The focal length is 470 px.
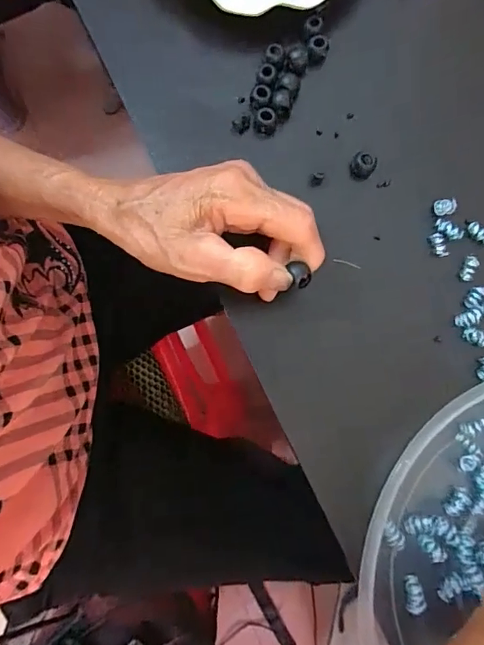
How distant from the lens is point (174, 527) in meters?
0.502

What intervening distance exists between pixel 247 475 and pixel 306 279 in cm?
32.6

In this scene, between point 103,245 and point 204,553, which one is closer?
point 103,245

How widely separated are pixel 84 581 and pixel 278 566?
0.190m

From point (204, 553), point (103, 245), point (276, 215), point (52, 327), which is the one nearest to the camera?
point (276, 215)

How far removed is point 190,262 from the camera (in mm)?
238

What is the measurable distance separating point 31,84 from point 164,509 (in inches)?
54.86

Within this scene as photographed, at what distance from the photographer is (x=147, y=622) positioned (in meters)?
0.676

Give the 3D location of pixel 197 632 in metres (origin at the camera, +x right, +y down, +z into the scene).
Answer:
(-0.060, 0.391, 0.687)

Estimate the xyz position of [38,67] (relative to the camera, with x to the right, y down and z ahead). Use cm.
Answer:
(-62.0, -77.7, 130.4)

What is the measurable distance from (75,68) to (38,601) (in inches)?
51.37

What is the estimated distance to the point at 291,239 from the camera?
0.244 m

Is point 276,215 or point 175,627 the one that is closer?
point 276,215

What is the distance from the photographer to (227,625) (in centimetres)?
103.9

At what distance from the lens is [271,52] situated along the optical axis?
0.299 m

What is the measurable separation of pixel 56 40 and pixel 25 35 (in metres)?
0.106

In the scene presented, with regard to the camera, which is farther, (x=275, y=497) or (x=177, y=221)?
(x=275, y=497)

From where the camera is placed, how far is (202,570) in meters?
0.519

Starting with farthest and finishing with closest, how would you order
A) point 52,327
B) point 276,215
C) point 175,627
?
point 175,627 → point 52,327 → point 276,215

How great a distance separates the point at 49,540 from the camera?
1.332ft

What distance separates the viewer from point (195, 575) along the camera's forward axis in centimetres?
51.9

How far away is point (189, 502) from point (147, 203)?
0.358 metres

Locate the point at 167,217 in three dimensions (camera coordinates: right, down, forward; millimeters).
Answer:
(-40, -57, 241)
